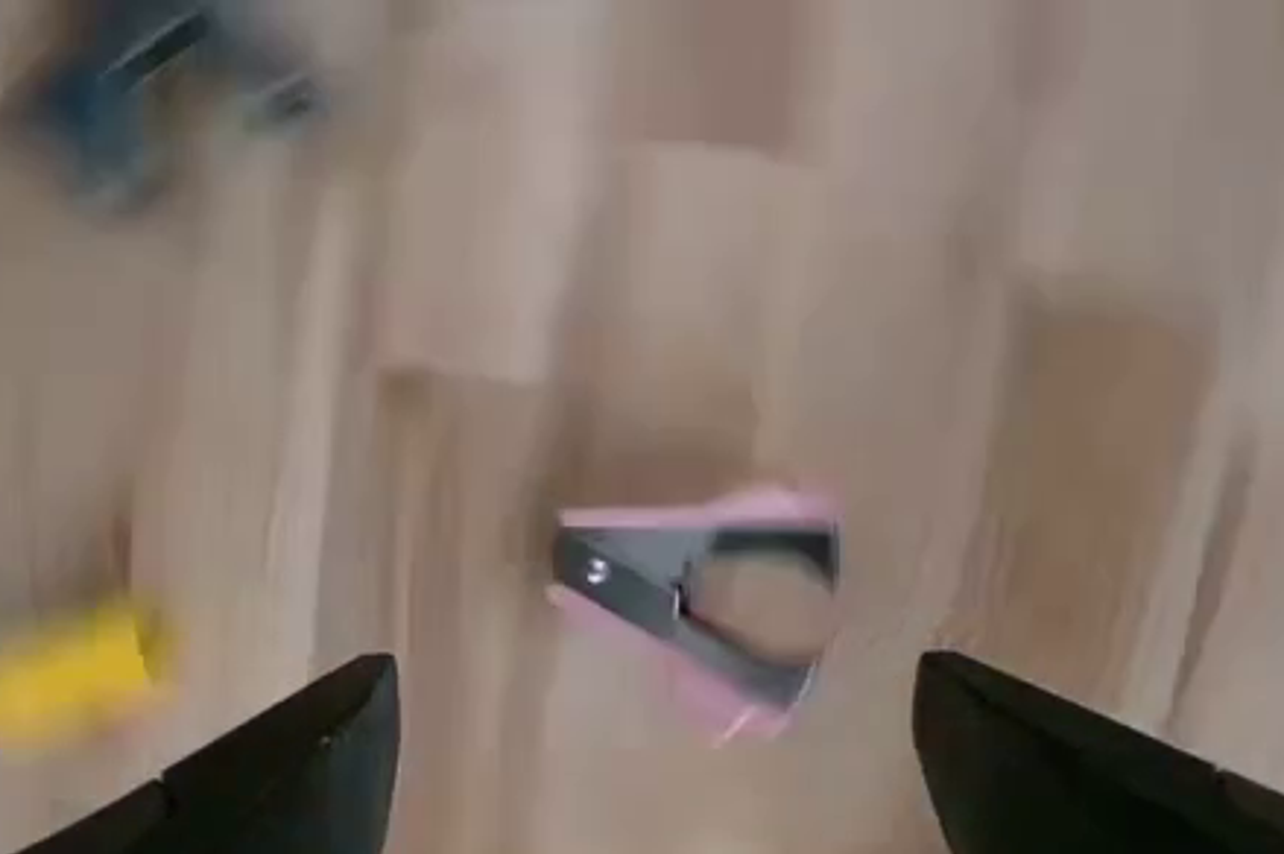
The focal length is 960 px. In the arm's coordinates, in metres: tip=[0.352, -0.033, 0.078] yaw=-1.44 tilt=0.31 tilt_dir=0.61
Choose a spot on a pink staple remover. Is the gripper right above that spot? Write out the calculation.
Pink staple remover: at (633, 554)
Spot straight below the gripper: (694, 586)
Gap right in the picture ≈ -0.012 m
Gap up in the picture ≈ 0.007 m
Picture right, in the arm's axes = (cos(yaw), sin(yaw)) = (cos(-1.44), sin(-1.44)) = (0.130, -0.991)
Picture up, in the arm's axes = (-sin(yaw), cos(yaw)) = (0.991, 0.130)
Move = gap right × picture right + gap up × picture up = -0.012 × (0.130, -0.991) + 0.007 × (0.991, 0.130) = (0.005, 0.013) m
Target = tip + move = (0.352, -0.033) + (0.005, 0.013) = (0.357, -0.020) m
Length of the move = √(0.005² + 0.013²) = 0.014 m
Lined up (within 0.02 m)? 0.014 < 0.02, so yes
